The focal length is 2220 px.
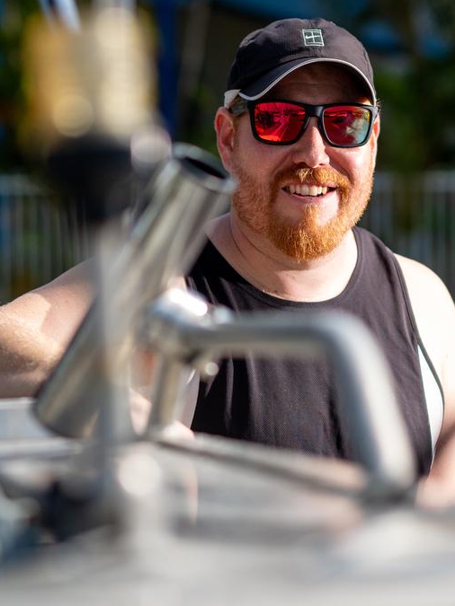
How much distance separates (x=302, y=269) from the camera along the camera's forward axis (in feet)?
14.0

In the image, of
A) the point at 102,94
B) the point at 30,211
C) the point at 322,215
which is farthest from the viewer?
the point at 30,211

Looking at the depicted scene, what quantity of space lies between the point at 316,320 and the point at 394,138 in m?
22.3

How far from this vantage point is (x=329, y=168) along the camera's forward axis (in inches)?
166

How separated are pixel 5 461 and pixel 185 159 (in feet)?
1.56

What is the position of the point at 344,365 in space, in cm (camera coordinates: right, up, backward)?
(9, -5, -161)

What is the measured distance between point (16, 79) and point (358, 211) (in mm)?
19100

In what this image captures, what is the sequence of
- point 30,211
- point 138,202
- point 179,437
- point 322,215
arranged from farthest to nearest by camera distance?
1. point 30,211
2. point 322,215
3. point 179,437
4. point 138,202

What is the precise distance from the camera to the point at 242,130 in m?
4.33

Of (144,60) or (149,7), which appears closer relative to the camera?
(144,60)

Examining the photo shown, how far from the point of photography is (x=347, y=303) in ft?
13.8

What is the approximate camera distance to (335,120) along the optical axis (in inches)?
163

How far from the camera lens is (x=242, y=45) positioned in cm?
442

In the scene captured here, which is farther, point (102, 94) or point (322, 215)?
point (322, 215)

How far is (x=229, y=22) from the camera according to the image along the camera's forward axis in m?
31.9

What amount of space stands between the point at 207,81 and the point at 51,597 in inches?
1120

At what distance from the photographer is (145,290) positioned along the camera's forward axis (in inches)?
71.1

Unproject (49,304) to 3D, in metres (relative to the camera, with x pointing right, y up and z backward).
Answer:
(-0.31, 0.00, -3.91)

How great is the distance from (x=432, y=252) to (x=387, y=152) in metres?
1.48

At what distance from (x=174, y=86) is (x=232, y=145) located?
64.1 ft

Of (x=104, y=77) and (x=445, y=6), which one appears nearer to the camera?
(x=104, y=77)

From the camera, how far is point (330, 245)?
14.0 feet

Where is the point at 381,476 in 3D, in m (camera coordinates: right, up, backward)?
(0.12, -0.13, -1.68)
